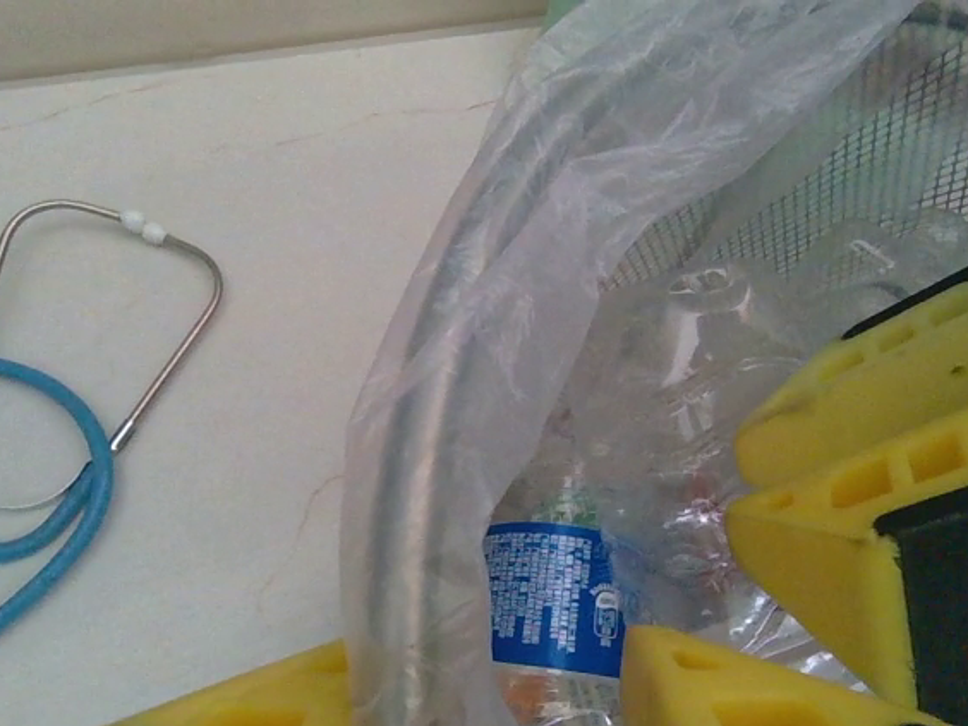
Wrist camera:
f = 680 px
> From the camera's view, does the stethoscope at 102,467 add to the count of things on the gripper's left side?
yes
> Should a planner that only sees the right half of the picture be able to grasp the stethoscope at 102,467?
no
